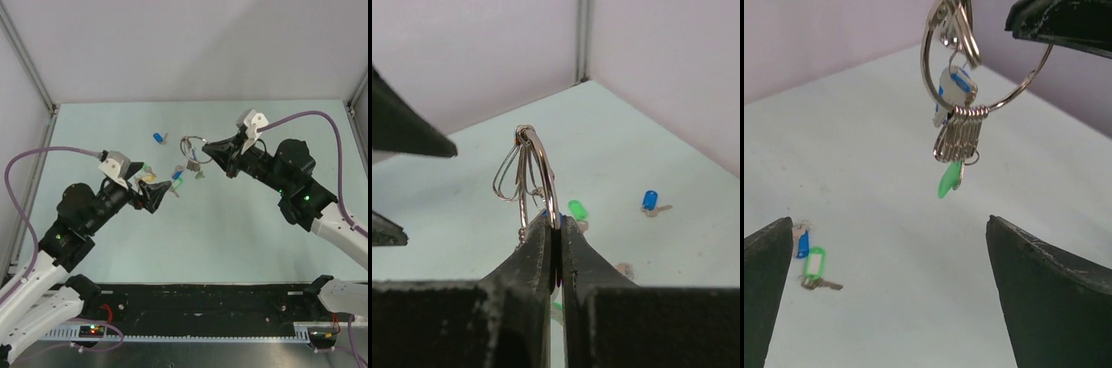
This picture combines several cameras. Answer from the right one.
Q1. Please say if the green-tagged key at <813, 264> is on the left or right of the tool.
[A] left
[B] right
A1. A

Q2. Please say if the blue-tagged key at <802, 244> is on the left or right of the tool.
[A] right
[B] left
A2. B

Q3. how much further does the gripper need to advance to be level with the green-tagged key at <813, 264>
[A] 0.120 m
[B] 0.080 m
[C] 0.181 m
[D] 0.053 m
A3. A

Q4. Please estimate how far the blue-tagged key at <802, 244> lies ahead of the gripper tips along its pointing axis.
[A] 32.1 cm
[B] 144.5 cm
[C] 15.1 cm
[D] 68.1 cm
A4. C

